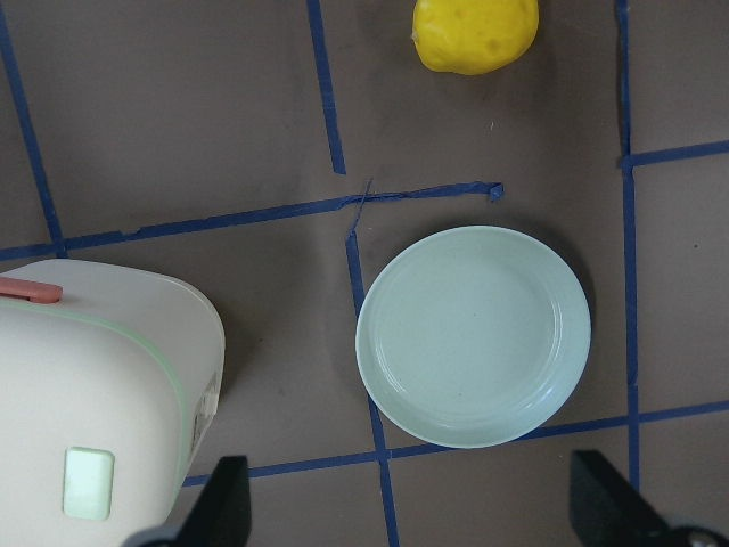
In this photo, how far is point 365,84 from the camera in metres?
0.419

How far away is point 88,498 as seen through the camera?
291mm

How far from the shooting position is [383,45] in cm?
41.3

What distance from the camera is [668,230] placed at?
1.486ft

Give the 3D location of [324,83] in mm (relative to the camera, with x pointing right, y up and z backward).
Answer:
(-38, 148, -419)

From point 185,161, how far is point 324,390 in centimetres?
23.2

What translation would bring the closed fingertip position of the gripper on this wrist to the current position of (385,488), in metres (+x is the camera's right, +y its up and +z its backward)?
(0.003, -0.150, -0.346)

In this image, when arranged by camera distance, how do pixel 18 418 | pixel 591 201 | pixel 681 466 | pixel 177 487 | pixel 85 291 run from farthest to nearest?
pixel 681 466, pixel 591 201, pixel 85 291, pixel 177 487, pixel 18 418

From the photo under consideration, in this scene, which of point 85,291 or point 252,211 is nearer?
point 85,291

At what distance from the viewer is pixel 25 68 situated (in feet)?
1.345

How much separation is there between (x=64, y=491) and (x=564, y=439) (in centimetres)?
41.1

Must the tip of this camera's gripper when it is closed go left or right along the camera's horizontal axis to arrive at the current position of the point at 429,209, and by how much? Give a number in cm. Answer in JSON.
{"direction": "right", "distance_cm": 3.9}

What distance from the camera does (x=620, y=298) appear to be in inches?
18.36

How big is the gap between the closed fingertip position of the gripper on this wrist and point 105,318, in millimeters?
225

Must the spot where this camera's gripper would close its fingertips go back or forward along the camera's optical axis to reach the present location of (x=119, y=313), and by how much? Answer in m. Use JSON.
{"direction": "forward", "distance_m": 0.161}

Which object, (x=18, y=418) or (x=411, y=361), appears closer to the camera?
(x=18, y=418)

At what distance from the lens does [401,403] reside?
469 millimetres

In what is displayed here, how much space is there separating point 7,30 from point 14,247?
0.173 meters

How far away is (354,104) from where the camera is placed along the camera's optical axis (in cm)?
42.3

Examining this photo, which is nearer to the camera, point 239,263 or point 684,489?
point 239,263

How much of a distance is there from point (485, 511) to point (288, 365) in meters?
0.242

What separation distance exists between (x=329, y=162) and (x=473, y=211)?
127 millimetres

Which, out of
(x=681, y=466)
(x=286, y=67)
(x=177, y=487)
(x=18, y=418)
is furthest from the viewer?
(x=681, y=466)

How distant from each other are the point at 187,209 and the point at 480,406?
12.19 inches

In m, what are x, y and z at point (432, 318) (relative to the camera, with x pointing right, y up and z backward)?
(0.053, -0.042, -0.458)

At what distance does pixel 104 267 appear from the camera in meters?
0.427

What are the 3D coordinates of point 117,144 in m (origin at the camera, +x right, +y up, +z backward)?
(-0.205, 0.102, -0.426)
